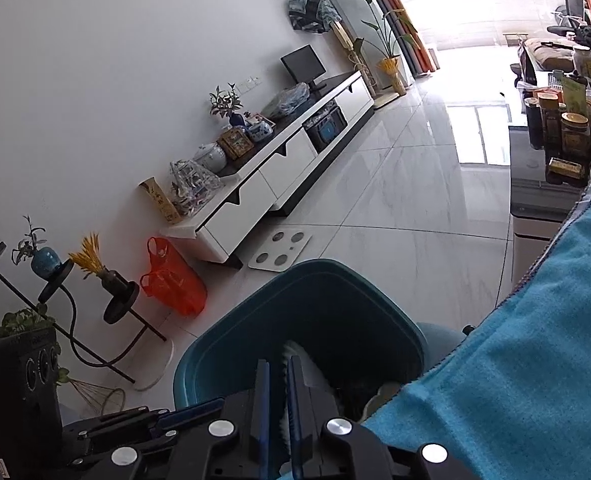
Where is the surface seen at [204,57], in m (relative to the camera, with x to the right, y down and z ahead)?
(-0.564, -1.254, 1.757)

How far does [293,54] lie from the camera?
2.211m

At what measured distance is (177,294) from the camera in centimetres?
143.4

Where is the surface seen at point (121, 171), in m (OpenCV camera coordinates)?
(-0.909, -0.401, 1.448)

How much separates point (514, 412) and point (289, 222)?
1.685 m

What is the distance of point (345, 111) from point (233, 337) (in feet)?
7.413

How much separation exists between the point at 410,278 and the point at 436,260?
128 mm

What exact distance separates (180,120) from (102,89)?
1.714 feet

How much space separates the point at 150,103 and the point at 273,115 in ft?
2.787

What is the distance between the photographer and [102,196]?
54.34 inches

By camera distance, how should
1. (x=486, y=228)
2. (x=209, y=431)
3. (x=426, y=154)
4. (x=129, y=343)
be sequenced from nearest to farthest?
1. (x=209, y=431)
2. (x=486, y=228)
3. (x=129, y=343)
4. (x=426, y=154)

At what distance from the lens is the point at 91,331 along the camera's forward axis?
1306 mm

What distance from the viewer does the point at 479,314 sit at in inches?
32.90

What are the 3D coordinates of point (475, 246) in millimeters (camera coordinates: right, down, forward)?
(689, -3, 1049)

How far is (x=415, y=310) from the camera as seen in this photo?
3.157ft

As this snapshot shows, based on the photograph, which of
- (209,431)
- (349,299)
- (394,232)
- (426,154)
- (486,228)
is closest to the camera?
(209,431)

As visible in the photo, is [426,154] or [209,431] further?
[426,154]

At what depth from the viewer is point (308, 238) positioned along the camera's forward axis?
1555mm

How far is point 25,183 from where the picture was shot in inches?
42.56

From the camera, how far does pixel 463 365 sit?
0.383ft

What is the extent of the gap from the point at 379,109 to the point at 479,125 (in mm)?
1068

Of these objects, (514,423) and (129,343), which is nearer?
(514,423)

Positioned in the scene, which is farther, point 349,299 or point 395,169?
point 395,169
